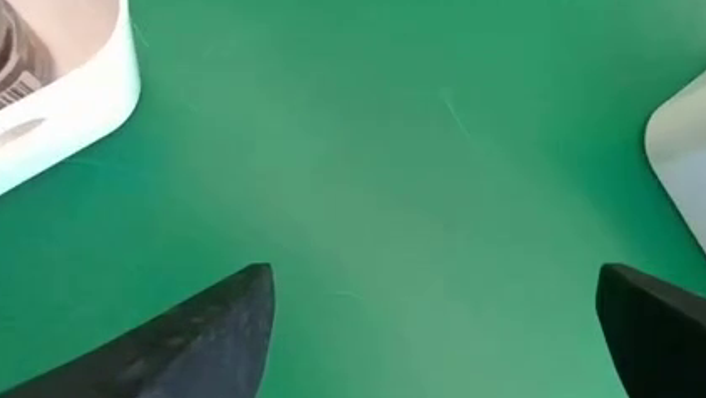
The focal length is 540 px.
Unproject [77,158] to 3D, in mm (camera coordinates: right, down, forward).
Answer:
(-114, -17, 231)

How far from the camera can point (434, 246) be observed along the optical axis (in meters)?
0.26

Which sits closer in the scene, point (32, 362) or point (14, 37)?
point (14, 37)

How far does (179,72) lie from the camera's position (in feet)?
0.80

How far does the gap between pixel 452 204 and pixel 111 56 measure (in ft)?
0.53

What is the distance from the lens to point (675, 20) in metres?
0.30

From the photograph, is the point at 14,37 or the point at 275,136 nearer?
the point at 14,37

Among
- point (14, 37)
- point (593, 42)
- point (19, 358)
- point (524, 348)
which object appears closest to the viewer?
point (14, 37)

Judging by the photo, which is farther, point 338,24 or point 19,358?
point 338,24

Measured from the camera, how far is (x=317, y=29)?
0.26 metres

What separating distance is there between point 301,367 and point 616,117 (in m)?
0.21

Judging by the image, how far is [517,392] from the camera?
0.26 metres

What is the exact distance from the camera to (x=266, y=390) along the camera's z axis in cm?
23.5

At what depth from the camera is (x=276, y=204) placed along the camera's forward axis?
0.24 m

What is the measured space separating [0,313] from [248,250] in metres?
0.10

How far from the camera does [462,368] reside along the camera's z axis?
9.91 inches

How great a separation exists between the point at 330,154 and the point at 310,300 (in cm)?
6.7

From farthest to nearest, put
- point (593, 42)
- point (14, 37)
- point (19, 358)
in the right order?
point (593, 42), point (19, 358), point (14, 37)

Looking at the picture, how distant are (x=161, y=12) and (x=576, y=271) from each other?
23.3cm

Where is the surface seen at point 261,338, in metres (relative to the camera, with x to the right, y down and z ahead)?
(-0.016, 0.025, 0.099)

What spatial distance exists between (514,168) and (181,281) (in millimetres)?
166

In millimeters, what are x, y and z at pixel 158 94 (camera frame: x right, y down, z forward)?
(-84, -46, 241)

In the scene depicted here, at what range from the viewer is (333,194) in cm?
25.0
